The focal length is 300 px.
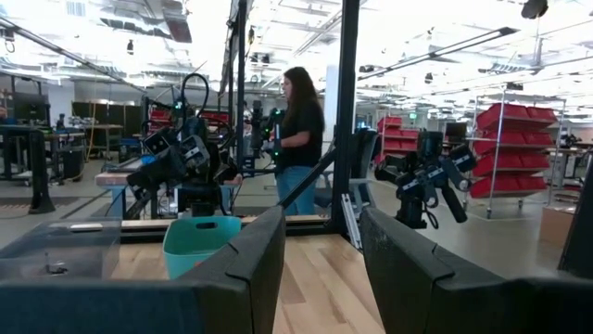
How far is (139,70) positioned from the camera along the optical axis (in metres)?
4.87

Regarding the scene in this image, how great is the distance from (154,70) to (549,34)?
19.674 feet

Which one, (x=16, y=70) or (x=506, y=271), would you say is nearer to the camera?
(x=506, y=271)

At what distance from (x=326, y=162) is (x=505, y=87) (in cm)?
488.5

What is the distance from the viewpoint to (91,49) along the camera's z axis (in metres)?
4.70

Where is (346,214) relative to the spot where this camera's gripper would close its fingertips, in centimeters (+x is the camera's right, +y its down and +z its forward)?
(11.5, 10.0, 68.4)

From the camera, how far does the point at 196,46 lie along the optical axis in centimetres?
466.9

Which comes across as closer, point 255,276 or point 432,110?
point 255,276

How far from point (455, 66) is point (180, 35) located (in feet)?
14.09

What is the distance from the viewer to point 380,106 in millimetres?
5005

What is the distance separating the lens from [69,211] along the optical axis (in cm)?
353.1

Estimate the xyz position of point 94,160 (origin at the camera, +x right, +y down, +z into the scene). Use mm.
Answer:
(-3713, -157, 5427)

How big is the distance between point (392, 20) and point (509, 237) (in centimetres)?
323.8

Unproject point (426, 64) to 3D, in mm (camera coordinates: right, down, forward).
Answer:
(2098, -1719, 4887)

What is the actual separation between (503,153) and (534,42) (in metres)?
1.81

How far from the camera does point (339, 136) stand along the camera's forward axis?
2.611ft

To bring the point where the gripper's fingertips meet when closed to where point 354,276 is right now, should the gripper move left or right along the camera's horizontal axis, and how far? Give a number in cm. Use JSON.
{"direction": "right", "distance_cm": 10.0}

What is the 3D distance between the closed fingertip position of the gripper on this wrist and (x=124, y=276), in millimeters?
580

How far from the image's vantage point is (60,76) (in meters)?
4.80

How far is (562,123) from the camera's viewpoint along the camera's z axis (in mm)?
4248

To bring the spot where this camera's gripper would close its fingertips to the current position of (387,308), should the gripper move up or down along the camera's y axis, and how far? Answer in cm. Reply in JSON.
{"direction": "down", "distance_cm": 1.9}

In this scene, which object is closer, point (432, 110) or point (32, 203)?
point (32, 203)

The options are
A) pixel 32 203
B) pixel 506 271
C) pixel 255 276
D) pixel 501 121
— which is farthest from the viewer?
pixel 501 121

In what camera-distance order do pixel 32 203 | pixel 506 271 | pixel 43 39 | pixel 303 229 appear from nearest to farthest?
pixel 303 229
pixel 506 271
pixel 32 203
pixel 43 39

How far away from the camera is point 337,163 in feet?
2.64

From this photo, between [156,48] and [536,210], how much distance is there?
6.40 meters

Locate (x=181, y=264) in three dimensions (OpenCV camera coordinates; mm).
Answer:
(-186, 151, 473)
